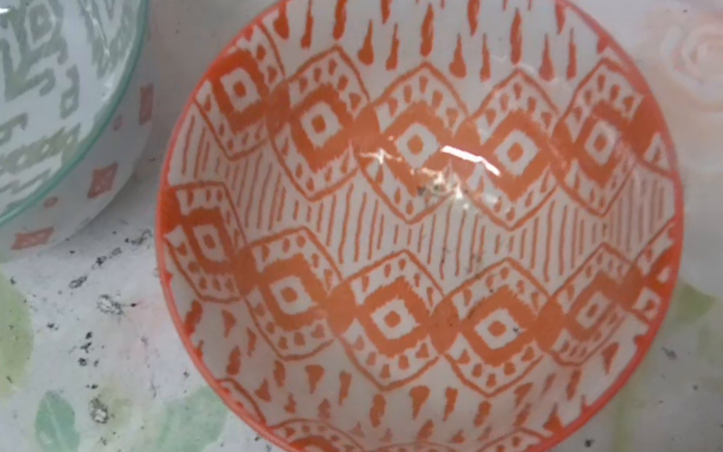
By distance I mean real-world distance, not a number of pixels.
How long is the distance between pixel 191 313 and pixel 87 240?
9.0 cm

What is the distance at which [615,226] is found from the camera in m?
0.148

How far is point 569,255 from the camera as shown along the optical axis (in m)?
0.162

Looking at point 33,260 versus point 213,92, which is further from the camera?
point 33,260

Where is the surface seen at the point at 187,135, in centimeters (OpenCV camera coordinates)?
(-4.0, -1.8, 14.9)

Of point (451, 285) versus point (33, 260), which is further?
point (33, 260)

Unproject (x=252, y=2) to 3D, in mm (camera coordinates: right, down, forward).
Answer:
(-38, -71, 237)

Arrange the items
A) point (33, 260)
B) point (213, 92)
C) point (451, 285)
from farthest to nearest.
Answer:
point (33, 260) > point (451, 285) > point (213, 92)

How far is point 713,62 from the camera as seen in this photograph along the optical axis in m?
0.208

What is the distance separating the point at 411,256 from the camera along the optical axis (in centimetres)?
18.3

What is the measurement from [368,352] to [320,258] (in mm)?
30

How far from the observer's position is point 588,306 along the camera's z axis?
0.484 ft

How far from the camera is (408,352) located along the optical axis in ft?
0.553

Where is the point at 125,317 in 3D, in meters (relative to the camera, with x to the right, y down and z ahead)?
(-0.075, 0.029, 0.195)

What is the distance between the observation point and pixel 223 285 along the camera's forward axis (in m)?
0.151

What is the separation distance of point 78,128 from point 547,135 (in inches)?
5.87

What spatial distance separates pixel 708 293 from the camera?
17.7 centimetres

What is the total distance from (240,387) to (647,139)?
0.106 m

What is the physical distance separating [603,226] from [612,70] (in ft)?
0.111

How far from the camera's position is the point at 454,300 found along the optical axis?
0.575 feet

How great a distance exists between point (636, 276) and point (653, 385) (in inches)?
2.17

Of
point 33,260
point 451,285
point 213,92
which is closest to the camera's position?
point 213,92

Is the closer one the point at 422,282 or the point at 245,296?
the point at 245,296
